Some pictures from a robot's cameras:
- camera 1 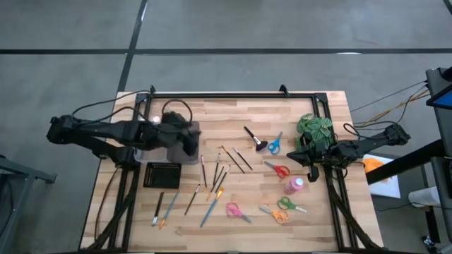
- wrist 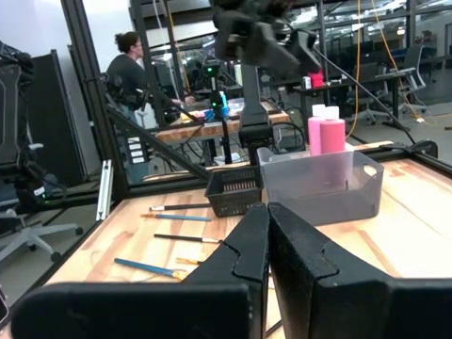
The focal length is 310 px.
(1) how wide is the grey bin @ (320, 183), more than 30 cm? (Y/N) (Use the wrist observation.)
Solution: N
